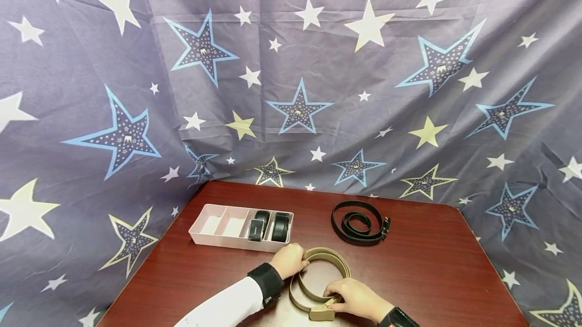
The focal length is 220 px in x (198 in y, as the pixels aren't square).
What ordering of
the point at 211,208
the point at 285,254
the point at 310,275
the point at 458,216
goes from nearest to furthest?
1. the point at 285,254
2. the point at 310,275
3. the point at 211,208
4. the point at 458,216

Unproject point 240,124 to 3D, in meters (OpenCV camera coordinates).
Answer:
(-0.197, -0.141, 0.725)

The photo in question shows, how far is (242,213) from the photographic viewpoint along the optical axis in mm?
737

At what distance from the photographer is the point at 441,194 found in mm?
824

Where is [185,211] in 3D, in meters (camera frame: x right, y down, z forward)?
(-0.410, 0.188, 0.785)

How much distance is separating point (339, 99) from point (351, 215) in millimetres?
424

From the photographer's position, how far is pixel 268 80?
60.5 centimetres

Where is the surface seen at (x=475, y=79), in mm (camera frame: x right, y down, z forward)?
(445, -240, 567)

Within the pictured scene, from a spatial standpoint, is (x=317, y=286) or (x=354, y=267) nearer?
(x=317, y=286)

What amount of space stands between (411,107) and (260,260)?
63.5cm

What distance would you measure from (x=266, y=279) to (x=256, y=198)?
43.4 centimetres

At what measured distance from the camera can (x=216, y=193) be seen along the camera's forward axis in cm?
87.1

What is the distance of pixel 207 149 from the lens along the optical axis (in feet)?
2.62

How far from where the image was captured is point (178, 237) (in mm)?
687

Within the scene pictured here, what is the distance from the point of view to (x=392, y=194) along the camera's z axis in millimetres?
846

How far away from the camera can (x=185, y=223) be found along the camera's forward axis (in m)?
0.74

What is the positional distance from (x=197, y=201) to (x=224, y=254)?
0.28m

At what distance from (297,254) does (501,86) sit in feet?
2.16

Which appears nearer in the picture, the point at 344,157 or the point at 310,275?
the point at 310,275

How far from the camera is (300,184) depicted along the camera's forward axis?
2.909ft

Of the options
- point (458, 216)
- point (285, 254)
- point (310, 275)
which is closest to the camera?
point (285, 254)

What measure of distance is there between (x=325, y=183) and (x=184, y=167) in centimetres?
50.1
